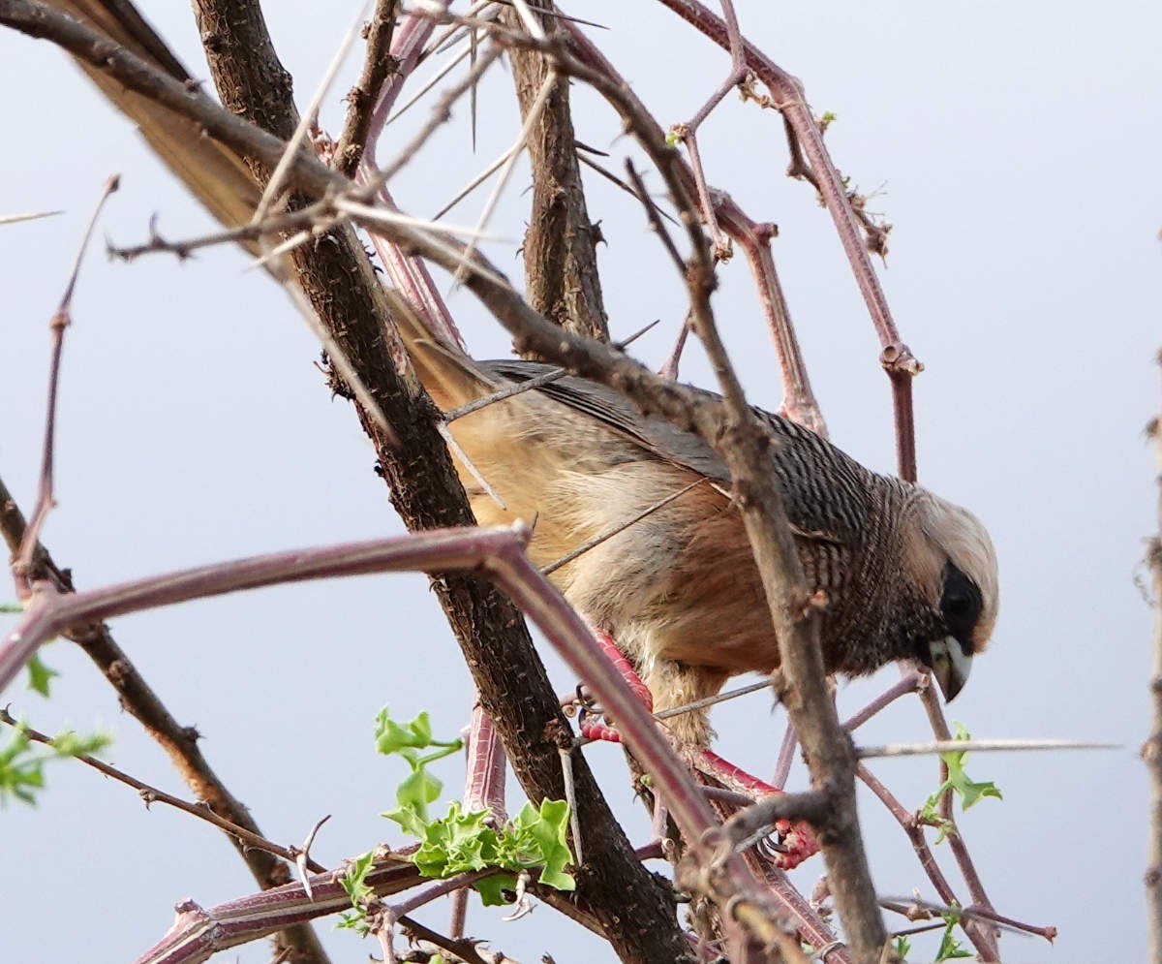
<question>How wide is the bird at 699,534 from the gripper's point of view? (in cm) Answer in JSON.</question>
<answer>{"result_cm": 5.6}</answer>
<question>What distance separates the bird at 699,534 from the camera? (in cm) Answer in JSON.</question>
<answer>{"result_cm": 38.0}</answer>
